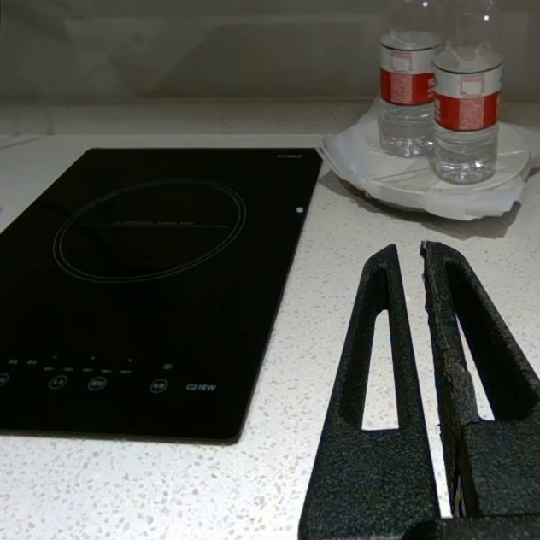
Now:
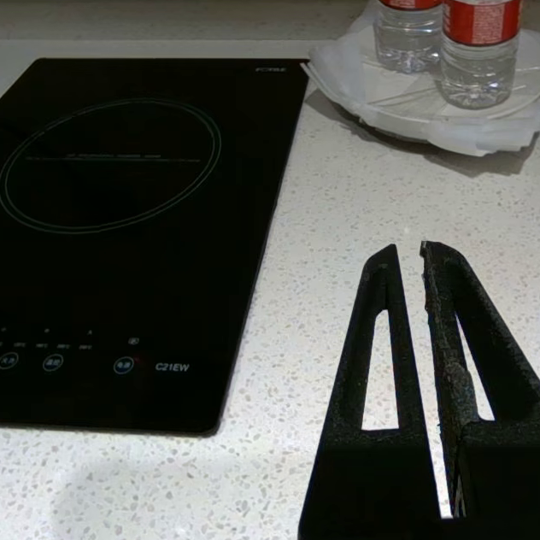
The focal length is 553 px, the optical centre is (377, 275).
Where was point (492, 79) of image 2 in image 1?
[477, 159]
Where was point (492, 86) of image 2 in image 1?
[478, 166]
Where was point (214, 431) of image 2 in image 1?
[235, 440]
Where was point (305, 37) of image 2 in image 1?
[319, 131]
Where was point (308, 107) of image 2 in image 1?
[321, 186]
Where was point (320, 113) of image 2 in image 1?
[332, 190]
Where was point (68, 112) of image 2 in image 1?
[115, 189]
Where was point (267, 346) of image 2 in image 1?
[284, 372]
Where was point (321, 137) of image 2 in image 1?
[332, 209]
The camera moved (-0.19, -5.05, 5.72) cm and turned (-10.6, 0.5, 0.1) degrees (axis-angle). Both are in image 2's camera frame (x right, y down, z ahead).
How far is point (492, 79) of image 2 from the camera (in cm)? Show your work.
Same point in image 1: (477, 159)
Lens distortion: small
Without the rotation = (477, 159) rotated by (10.6, -0.5, -0.1) degrees = (477, 47)
Shift in y = 47 - 79 = -32 px
Pixels from centre = 47 - 275 = -228 px
Depth = (focal length * move down - pixels from centre * move ahead) / shift = (553 * (-5.05) - (-228) * 5.72) / (-32) = (-2792.65 - (-1304.16)) / (-32) = -1488.49 / (-32) = 46.5 cm
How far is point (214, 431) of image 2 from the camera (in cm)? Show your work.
Same point in image 1: (235, 440)
Lens distortion: small
Without the rotation = (235, 440) rotated by (10.6, -0.5, -0.1) degrees = (235, 334)
Shift in y = 334 - 431 = -97 px
Pixels from centre = 334 - 275 = 59 px
Depth = (focal length * move down - pixels from centre * move ahead) / shift = (553 * (-5.05) - 59 * 5.72) / (-97) = (-2792.65 - 337.48) / (-97) = -3130.13 / (-97) = 32.3 cm
